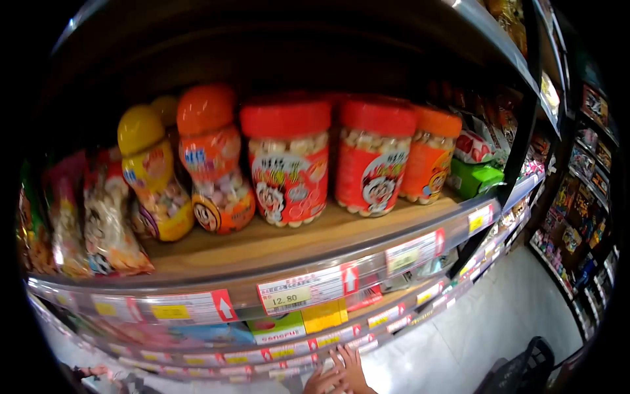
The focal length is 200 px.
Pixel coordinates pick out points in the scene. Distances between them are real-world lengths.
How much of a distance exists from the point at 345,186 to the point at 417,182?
0.097 m

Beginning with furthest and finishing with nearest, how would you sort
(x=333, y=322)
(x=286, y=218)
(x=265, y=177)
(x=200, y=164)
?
1. (x=333, y=322)
2. (x=286, y=218)
3. (x=265, y=177)
4. (x=200, y=164)

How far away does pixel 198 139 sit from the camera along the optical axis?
0.474ft

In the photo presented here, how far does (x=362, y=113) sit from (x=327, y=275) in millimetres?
156

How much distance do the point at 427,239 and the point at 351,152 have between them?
138 millimetres

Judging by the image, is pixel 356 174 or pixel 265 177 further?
pixel 356 174

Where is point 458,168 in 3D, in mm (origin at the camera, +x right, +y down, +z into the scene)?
(222, -49, 260)

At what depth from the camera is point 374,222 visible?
0.221 meters

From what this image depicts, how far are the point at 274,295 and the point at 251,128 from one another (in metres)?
0.145

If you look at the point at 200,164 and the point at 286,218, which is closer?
the point at 200,164

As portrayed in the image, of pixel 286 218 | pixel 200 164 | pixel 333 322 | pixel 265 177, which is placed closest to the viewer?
pixel 200 164

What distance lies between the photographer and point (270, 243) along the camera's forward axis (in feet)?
0.623

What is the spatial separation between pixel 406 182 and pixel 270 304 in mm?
211

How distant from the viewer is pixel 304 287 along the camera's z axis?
0.170m

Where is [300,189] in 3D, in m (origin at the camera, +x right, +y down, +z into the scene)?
(-0.016, -0.009, 0.180)

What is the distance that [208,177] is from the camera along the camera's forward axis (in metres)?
0.157

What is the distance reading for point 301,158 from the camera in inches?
6.51

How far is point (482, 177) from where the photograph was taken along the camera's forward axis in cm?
22.4

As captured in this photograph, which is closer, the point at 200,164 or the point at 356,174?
the point at 200,164

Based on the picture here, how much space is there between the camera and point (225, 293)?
15.0 centimetres

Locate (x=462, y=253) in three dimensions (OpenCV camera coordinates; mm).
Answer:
(361, 135, 397)

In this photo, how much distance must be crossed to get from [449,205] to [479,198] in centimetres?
6.9

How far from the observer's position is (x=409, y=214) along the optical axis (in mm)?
234
